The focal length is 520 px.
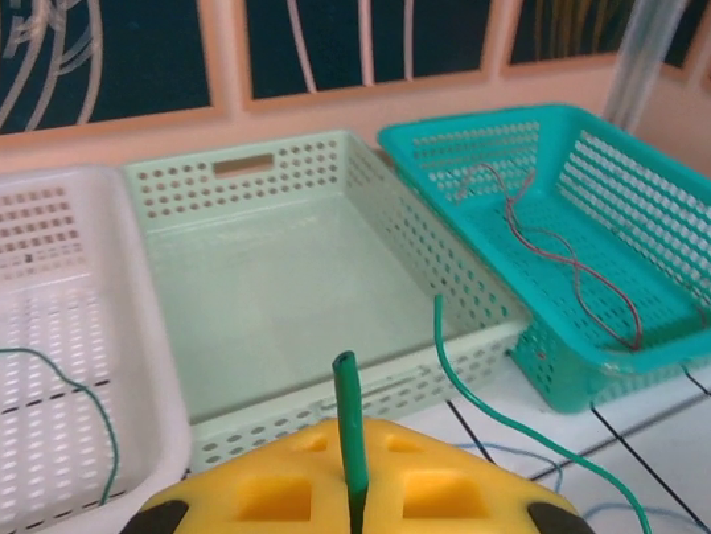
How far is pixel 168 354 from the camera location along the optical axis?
30.0 cm

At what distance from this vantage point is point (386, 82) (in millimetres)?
629

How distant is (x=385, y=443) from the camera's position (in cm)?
8.2

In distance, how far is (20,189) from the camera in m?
0.444

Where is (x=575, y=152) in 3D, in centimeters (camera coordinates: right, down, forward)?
(25.5, -13.3, 60.3)

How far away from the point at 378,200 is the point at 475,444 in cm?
26.7

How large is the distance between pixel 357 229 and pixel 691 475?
364 millimetres

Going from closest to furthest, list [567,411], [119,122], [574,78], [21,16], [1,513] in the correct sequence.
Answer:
[1,513], [567,411], [21,16], [119,122], [574,78]

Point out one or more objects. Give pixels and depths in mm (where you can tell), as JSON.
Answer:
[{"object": "white basket", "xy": [9, 265], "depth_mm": 470}, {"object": "green cable", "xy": [350, 417]}, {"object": "red-pink cable", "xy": [603, 279]}, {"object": "pale green basket", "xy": [327, 291], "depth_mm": 497}, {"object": "table", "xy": [710, 450], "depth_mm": 383}, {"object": "teal basket", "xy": [670, 225], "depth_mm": 507}]

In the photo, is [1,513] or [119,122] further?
[119,122]

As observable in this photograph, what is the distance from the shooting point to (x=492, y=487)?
69 mm

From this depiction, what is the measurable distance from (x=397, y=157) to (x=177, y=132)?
0.798ft

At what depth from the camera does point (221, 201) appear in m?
0.569

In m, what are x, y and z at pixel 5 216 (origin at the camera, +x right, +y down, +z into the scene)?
(-0.306, -0.045, 0.450)

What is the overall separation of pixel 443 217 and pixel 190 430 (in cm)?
27.4

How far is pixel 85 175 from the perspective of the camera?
456 millimetres

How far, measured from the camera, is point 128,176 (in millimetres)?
514

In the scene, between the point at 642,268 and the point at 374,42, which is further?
the point at 374,42
